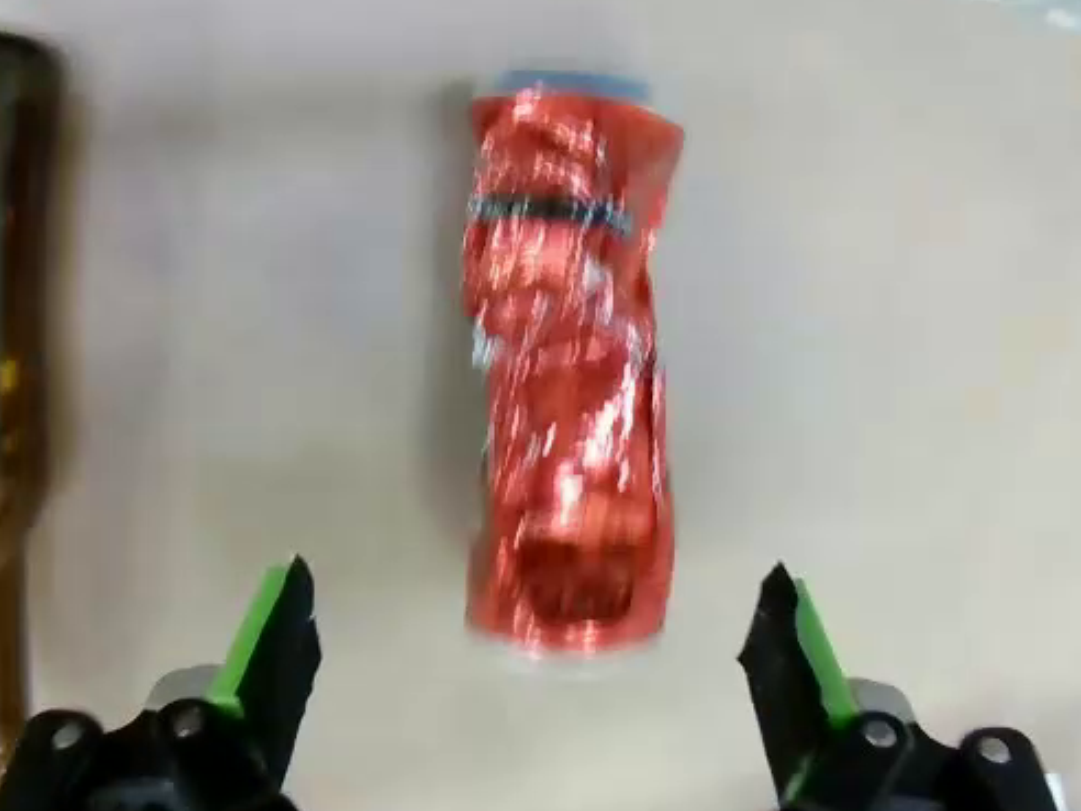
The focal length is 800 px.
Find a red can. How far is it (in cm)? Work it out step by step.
Location: (565, 365)
Edges: (562, 652), (574, 91)
Apparent span = √((574 - 562)² + (652 - 91)²) = 561 px
True span ≈ 12.2 cm
Distance from the camera = focal length × true span / apparent span = 800 × 12.2 / 561 = 17.4 cm
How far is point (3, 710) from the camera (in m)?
0.180
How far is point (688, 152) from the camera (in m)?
0.206
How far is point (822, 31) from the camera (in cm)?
20.3
